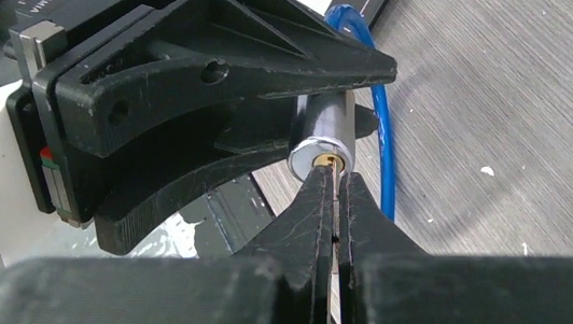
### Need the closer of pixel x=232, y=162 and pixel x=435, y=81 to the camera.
Pixel x=232, y=162

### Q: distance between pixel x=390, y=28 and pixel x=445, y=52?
Approx. 2.3 inches

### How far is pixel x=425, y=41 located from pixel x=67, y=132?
Approx. 12.8 inches

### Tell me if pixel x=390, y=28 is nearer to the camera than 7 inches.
No

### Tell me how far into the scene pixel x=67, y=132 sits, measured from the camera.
Approx. 5.4 inches

